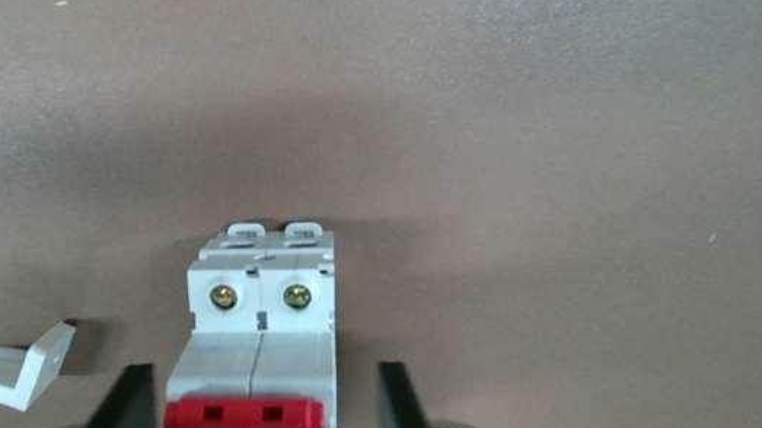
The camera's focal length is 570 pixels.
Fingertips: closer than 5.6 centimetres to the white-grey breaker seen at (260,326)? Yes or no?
yes
